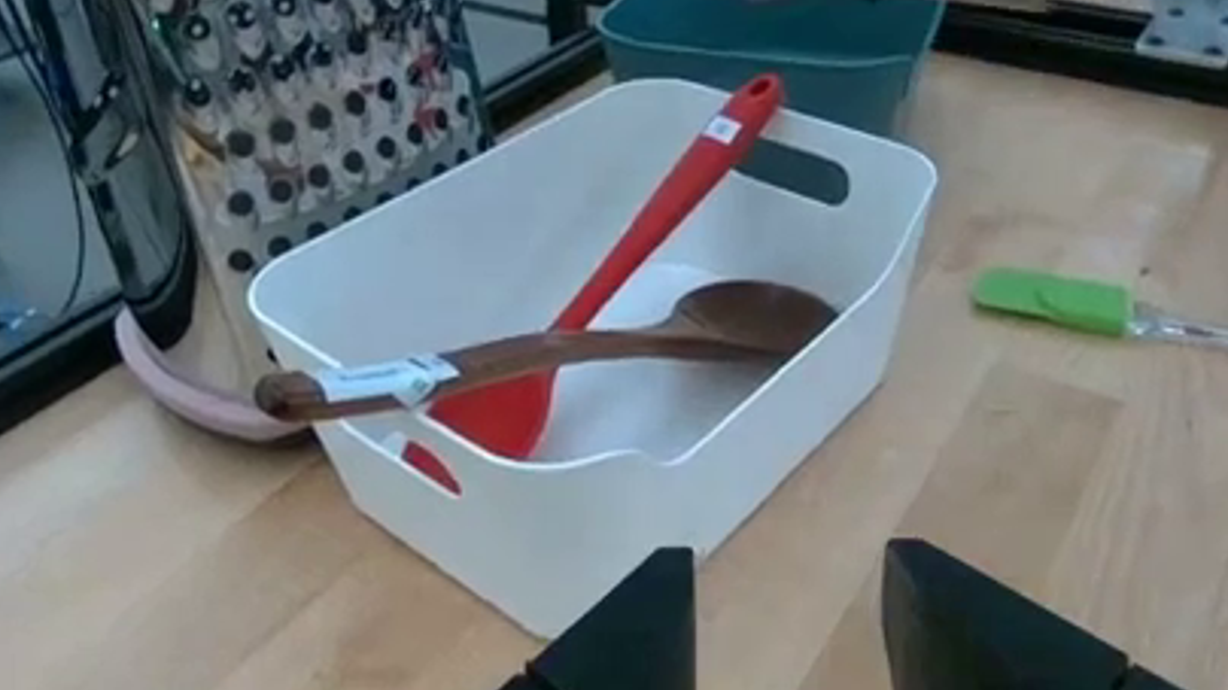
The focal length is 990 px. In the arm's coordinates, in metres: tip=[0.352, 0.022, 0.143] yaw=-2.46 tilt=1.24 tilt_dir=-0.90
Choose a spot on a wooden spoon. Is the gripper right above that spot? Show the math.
Wooden spoon: at (591, 351)
Spot straight below the gripper: below the image
Gap right in the image ≈ -0.038 m
Gap up in the image ≈ 0.172 m
Image right, in the arm's axes = (cos(yaw), sin(yaw)) = (cos(-2.46), sin(-2.46)) = (-0.777, -0.630)
Image up, in the arm's axes = (-sin(yaw), cos(yaw)) = (0.630, -0.777)
Move = gap right × image right + gap up × image up = -0.038 × (-0.777, -0.630) + 0.172 × (0.630, -0.777) = (0.138, -0.110) m
Target = tip + move = (0.352, 0.022) + (0.138, -0.110) = (0.490, -0.088) m
Length of the move = √(0.138² + (-0.110)²) = 0.176 m
Lined up (within 0.02 m)? 0.176 ≥ 0.02, so no
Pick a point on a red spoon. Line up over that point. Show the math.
Red spoon: at (651, 229)
Spot straight below the gripper: below the image
Gap right in the image ≈ -0.022 m
Gap up in the image ≈ 0.236 m
Image right, in the arm's axes = (cos(yaw), sin(yaw)) = (cos(-2.46), sin(-2.46)) = (-0.777, -0.630)
Image up, in the arm's axes = (-sin(yaw), cos(yaw)) = (0.630, -0.777)
Move = gap right × image right + gap up × image up = -0.022 × (-0.777, -0.630) + 0.236 × (0.630, -0.777) = (0.166, -0.170) m
Target = tip + move = (0.352, 0.022) + (0.166, -0.170) = (0.518, -0.148) m
Length of the move = √(0.166² + (-0.170)²) = 0.238 m
Lined up already (within 0.02 m)? 0.238 ≥ 0.02, so no
